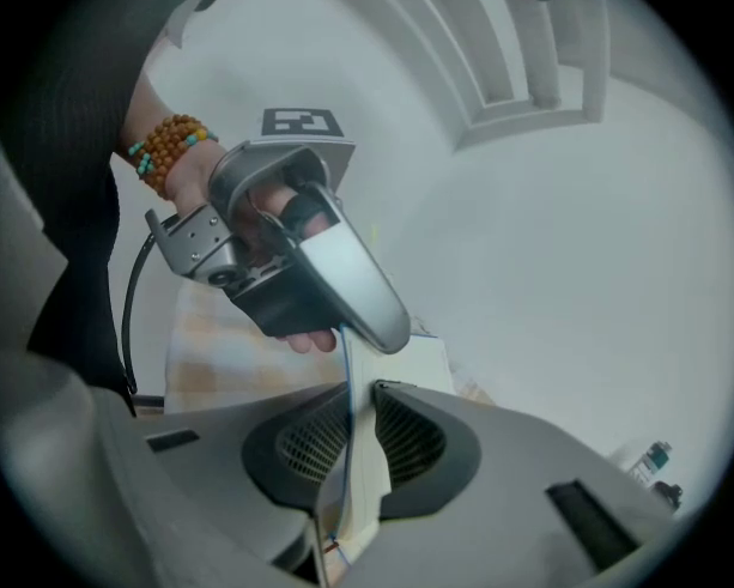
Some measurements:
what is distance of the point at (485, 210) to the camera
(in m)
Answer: 0.507 m.
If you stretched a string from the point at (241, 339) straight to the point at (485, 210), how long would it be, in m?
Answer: 0.711 m.
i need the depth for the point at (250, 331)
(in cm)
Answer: 19.6 cm.
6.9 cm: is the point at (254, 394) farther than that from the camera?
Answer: Yes.
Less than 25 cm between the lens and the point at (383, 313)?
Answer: Yes.
